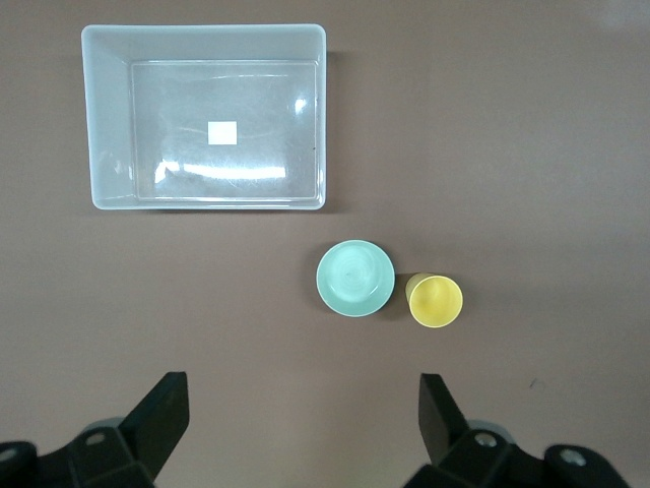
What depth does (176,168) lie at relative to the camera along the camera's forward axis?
630 mm

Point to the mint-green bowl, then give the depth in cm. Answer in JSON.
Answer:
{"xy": [354, 278], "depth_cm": 64.6}

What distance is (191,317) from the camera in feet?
2.15

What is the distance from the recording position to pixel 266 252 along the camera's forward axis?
0.65 metres

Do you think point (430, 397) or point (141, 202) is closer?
point (430, 397)

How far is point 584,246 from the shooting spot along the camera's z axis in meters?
0.65

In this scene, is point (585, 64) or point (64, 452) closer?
point (64, 452)

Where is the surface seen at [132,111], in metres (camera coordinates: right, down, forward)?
(-0.310, -0.217, 0.619)

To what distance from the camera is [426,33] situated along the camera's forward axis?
23.91 inches

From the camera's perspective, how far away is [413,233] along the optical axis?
2.109ft

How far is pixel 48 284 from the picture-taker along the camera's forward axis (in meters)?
0.65

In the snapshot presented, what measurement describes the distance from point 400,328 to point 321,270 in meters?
0.17

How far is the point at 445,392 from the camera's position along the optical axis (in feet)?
0.44

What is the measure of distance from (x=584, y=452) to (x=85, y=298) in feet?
2.39

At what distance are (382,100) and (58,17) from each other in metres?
0.52

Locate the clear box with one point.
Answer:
[107, 122]

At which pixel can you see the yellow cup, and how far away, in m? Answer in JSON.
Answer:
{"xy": [436, 301], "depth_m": 0.594}

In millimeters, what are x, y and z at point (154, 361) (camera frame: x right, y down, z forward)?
(-294, 192, 665)

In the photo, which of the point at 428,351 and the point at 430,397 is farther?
the point at 428,351

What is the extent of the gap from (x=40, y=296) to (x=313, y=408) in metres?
0.50
